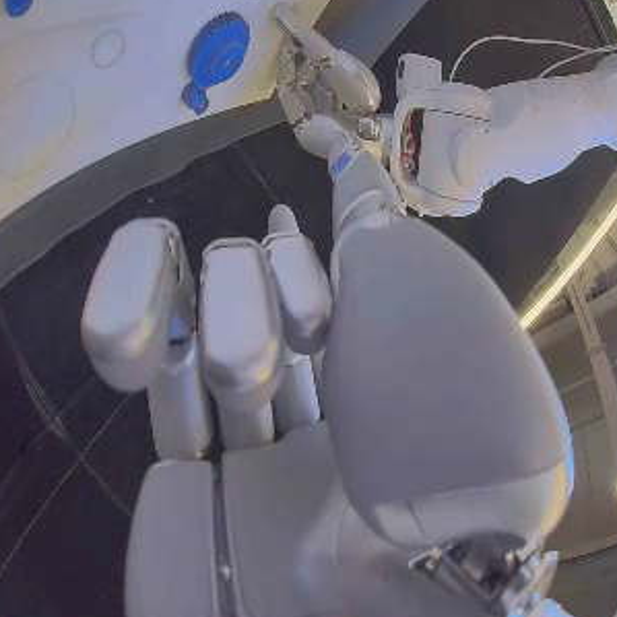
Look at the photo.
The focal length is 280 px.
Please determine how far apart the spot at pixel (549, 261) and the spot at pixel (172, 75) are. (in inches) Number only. 57.0
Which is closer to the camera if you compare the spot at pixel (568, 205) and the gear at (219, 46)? gear at (219, 46)
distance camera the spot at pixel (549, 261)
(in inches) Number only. 37.7
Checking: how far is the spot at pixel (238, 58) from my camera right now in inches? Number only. 8.1
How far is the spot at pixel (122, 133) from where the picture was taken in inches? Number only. 7.6
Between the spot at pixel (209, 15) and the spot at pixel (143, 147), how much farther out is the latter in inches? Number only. 2.8
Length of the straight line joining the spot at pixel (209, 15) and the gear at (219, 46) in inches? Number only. 0.9
